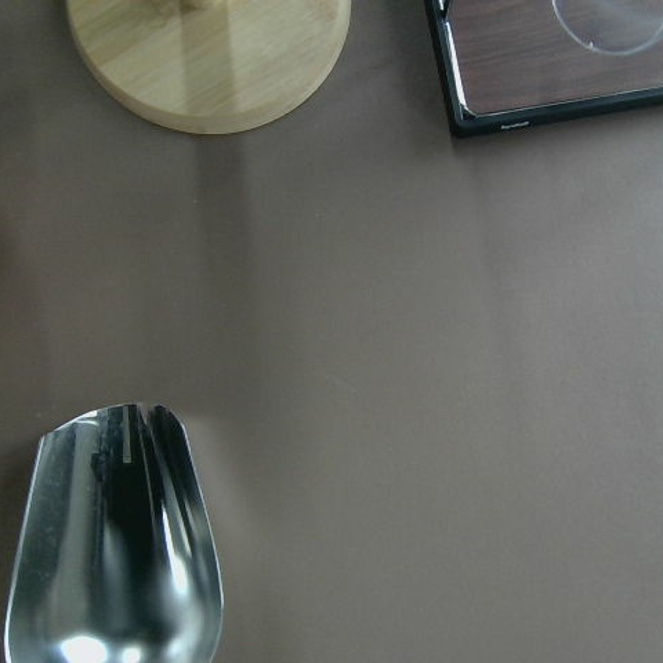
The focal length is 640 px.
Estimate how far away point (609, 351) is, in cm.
35.0
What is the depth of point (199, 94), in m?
0.34
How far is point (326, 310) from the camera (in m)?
0.34
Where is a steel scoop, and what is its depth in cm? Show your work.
Location: (111, 553)
Edges: (20, 533), (212, 533)
Apparent size = 212 - 20 = 192 px
True size ≈ 8.7 cm
Depth = focal length · true size / apparent size = 640 · 8.7 / 192 = 29.0 cm
